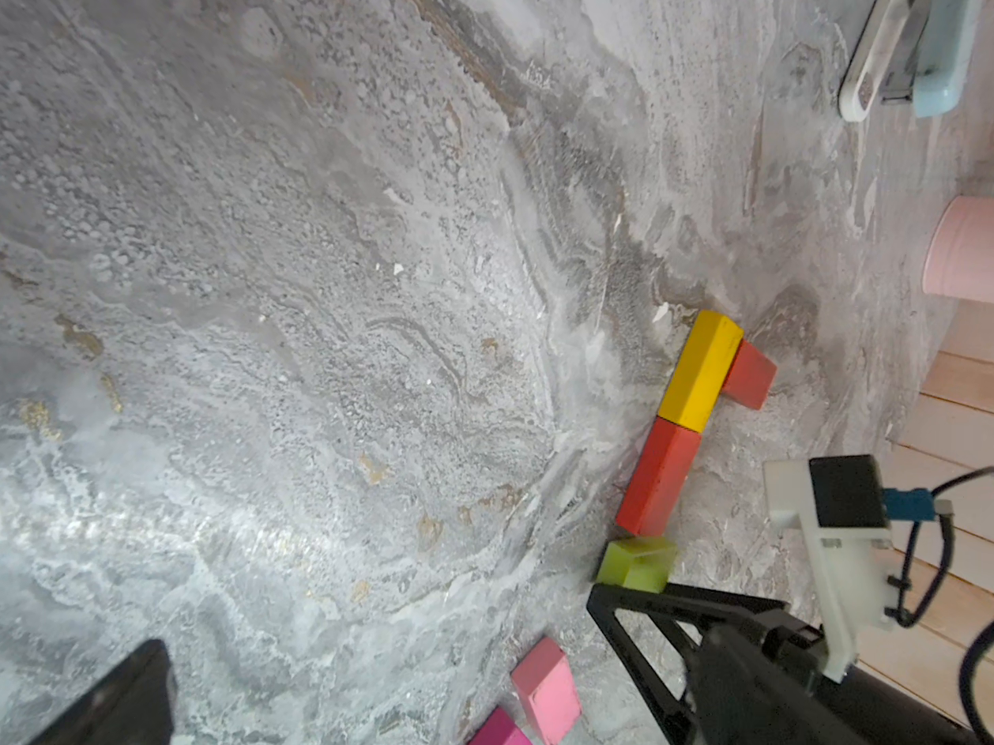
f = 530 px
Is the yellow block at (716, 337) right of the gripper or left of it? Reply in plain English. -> Compared with the jaws, the yellow block at (716, 337) is off to the right.
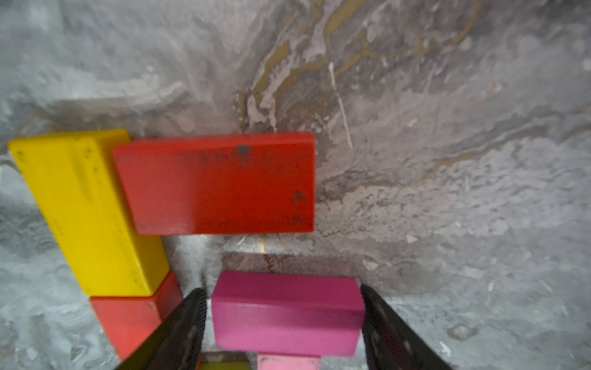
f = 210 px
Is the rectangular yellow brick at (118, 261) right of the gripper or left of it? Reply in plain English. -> Compared with the jaws, the rectangular yellow brick at (118, 261) is off to the left.
